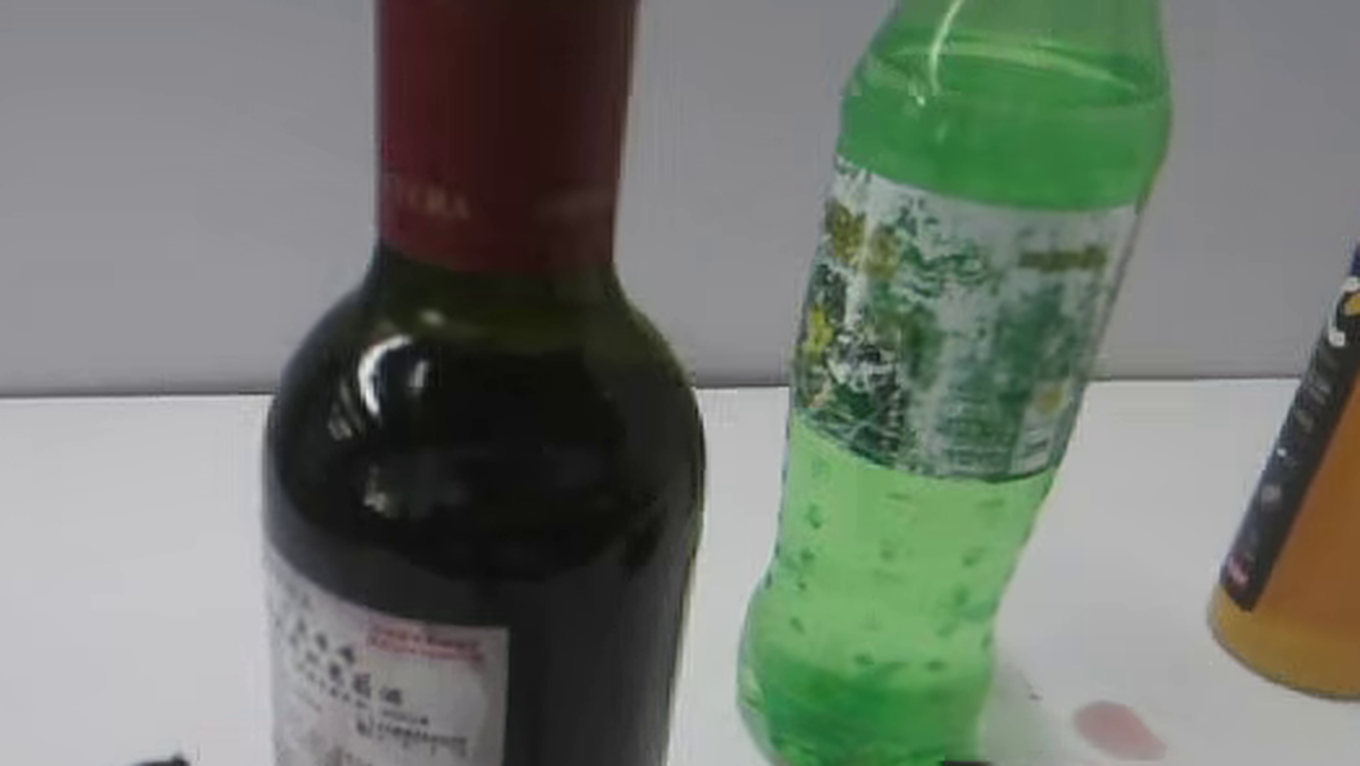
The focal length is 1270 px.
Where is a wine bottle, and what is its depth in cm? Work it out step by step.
Pixel: (478, 580)
Edge pixels: (266, 553), (694, 553)
Span in the image = 694 - 266 = 428 px
Physical span: about 5.3 cm
Distance from the camera = focal length * physical span / span in the image = 1270 * 5.3 / 428 = 15.7 cm
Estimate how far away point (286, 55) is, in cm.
43.3
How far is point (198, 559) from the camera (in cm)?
36.6
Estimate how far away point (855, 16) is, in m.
0.459
